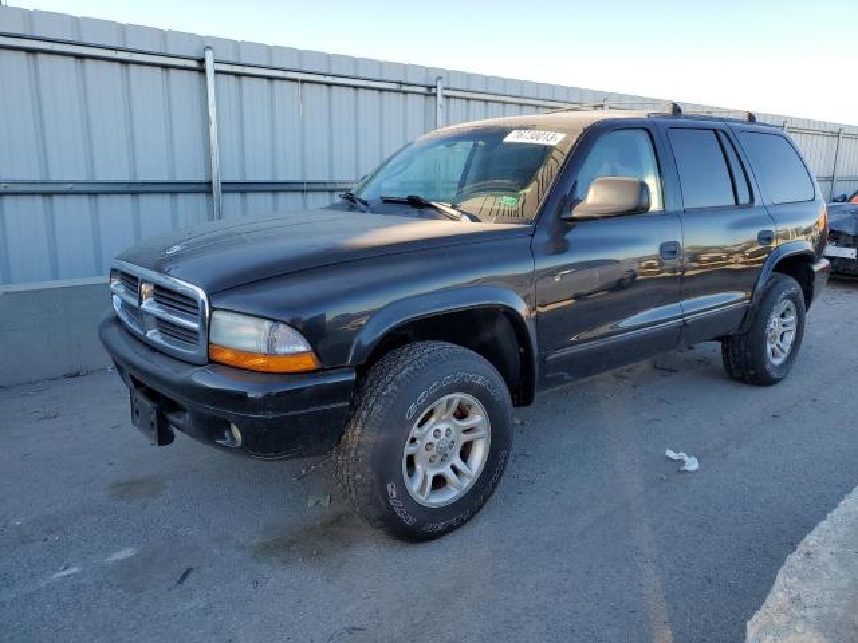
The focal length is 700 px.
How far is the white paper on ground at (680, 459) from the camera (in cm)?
399.0
